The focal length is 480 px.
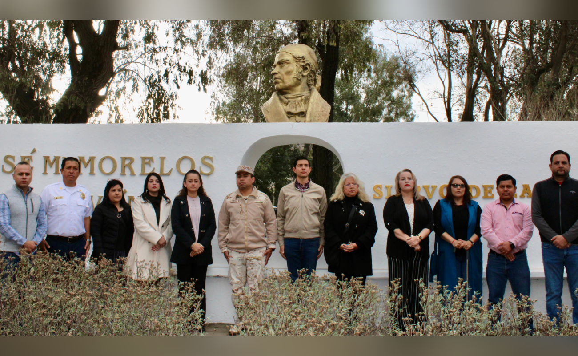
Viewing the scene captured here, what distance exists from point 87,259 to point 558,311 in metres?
4.71

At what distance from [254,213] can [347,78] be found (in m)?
7.62

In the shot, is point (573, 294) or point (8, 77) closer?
point (573, 294)

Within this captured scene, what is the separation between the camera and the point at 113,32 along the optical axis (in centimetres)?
998

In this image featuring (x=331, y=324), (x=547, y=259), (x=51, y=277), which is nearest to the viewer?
(x=331, y=324)

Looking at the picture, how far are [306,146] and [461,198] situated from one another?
1454 centimetres

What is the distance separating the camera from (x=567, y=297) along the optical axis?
5047 millimetres

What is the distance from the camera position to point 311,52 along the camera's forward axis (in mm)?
6117

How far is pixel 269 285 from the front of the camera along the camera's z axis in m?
3.44

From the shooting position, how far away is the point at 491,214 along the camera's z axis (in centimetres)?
442

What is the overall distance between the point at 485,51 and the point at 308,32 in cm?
646

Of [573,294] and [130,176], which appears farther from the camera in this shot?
[130,176]

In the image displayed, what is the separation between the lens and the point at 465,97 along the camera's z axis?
14.3m

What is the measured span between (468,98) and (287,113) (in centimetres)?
957

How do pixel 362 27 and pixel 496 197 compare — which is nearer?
pixel 496 197

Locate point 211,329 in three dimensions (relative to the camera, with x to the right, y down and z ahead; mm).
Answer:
(-823, 1606, 5066)

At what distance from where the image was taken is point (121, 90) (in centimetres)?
1026

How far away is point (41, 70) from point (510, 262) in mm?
9176

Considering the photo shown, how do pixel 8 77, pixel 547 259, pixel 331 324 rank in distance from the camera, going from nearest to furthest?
1. pixel 331 324
2. pixel 547 259
3. pixel 8 77

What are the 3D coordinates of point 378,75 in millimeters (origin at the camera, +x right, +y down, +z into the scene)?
(3479, -3963, 18547)

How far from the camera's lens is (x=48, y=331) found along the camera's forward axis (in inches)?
119

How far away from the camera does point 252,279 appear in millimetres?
4371

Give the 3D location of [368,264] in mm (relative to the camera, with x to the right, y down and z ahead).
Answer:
(721, 778, 4316)
